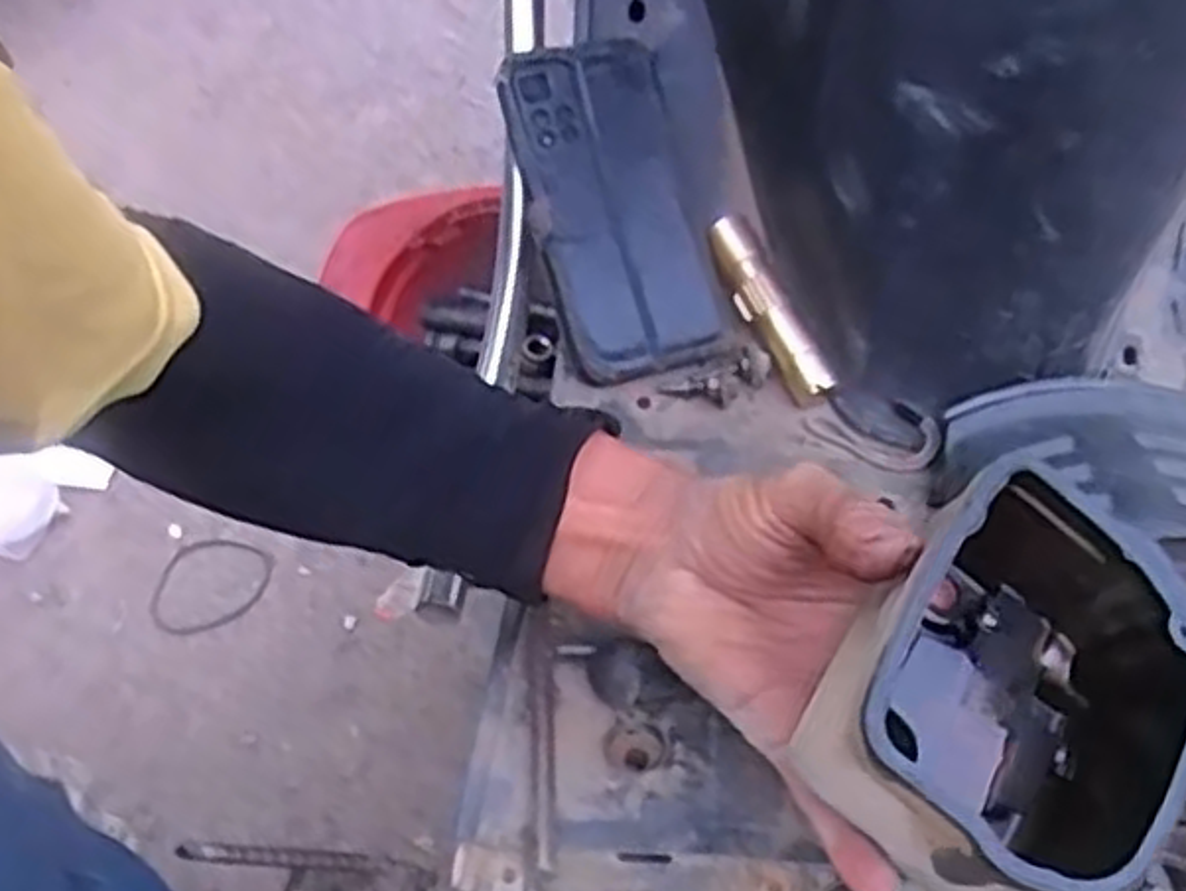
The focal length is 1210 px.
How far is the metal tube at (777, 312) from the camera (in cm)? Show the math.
Edges: (716, 220), (819, 403)
Real size ~ 10.5 cm
Size in the image = sqrt((819 - 716)**2 + (403 - 220)**2) = 210 px
Depth = focal length * real size / size in the image = 1210 * 10.5 / 210 = 60.5 cm
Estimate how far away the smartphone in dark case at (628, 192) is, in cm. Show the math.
Edges: (563, 47), (660, 373)
Real size ~ 17.0 cm
Size in the image = sqrt((660 - 563)**2 + (373 - 47)**2) = 340 px
Depth = focal length * real size / size in the image = 1210 * 17.0 / 340 = 60.5 cm
